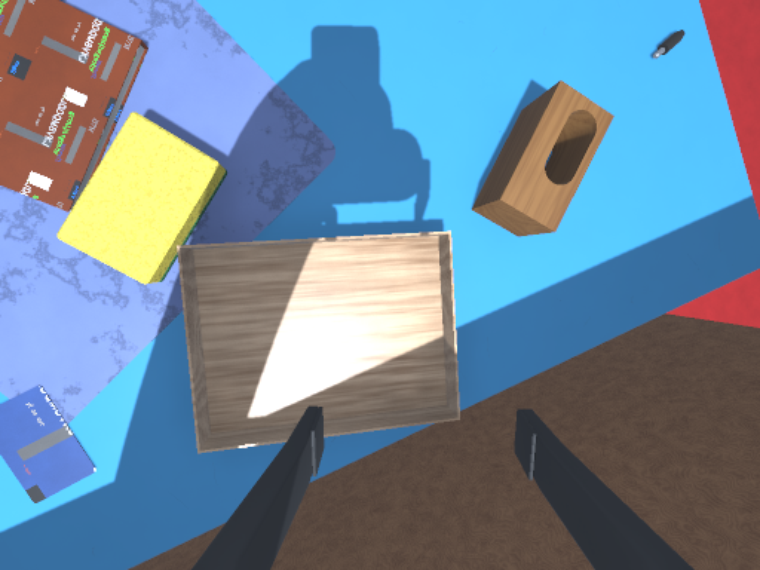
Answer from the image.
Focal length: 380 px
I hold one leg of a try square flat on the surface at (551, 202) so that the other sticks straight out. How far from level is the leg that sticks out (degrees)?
90°
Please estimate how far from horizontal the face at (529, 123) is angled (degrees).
90°
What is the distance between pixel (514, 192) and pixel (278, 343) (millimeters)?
235 mm
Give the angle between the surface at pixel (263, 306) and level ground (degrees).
0°
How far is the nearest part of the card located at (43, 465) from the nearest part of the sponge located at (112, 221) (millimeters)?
120 mm
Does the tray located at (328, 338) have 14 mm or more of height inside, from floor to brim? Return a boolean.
true
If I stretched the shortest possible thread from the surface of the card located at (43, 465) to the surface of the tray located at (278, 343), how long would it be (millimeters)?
94 mm
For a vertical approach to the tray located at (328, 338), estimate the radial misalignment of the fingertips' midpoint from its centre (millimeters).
28 mm
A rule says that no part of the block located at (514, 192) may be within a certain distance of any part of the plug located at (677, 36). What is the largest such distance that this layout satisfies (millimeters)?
118 mm
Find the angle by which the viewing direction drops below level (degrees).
81°
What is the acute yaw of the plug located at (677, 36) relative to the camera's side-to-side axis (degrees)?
41°
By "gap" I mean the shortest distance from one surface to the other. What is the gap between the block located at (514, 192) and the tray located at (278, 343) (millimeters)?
38 mm
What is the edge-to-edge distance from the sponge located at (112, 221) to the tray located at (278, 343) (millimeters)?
5 mm
